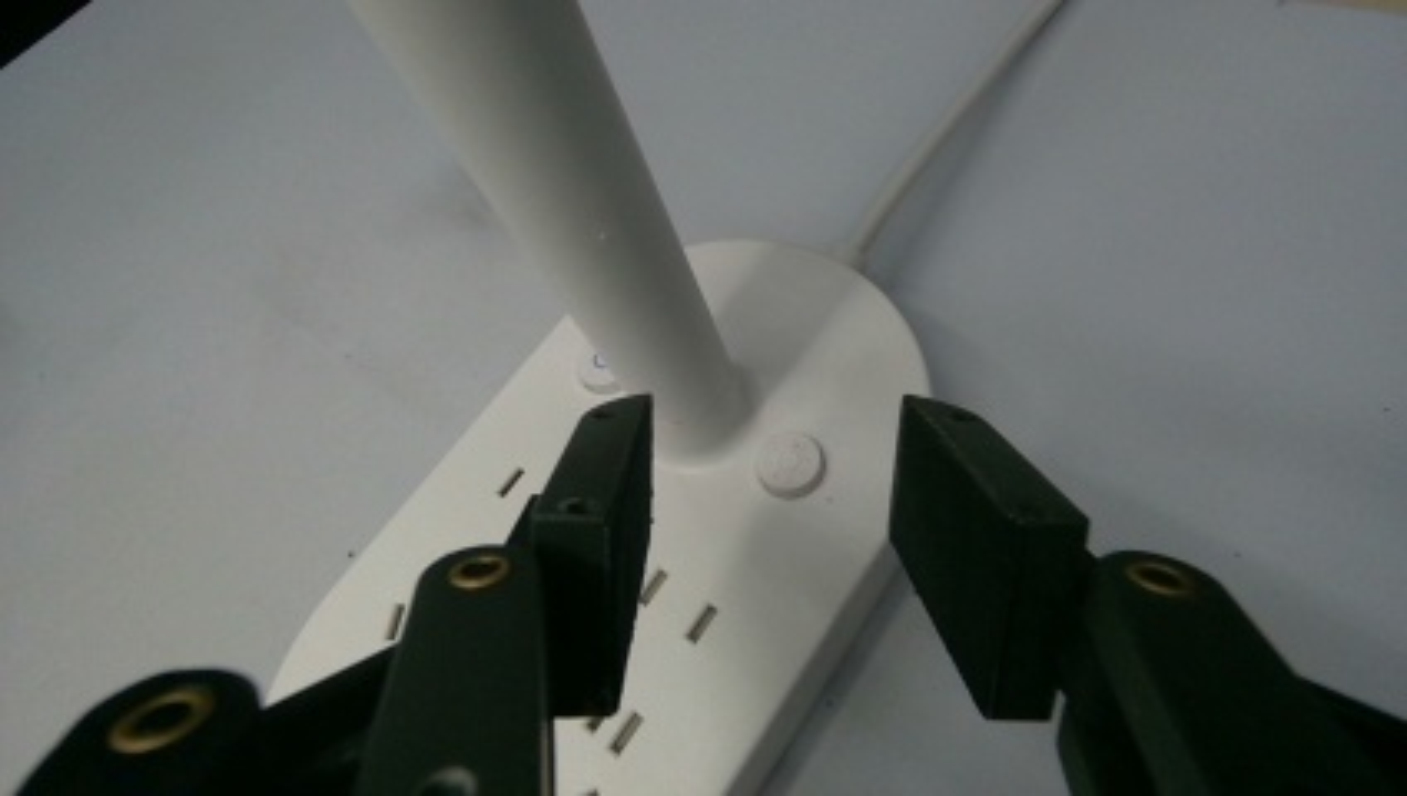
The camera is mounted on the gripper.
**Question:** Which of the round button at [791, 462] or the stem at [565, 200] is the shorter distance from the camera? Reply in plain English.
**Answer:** Comparing the round button at [791, 462] with the stem at [565, 200], the nearer to the camera is the stem.

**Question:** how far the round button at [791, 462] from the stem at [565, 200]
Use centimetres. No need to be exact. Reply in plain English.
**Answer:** Measured point to point, the round button at [791, 462] and the stem at [565, 200] are 8 centimetres apart.

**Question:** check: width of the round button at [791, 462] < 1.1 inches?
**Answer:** Yes

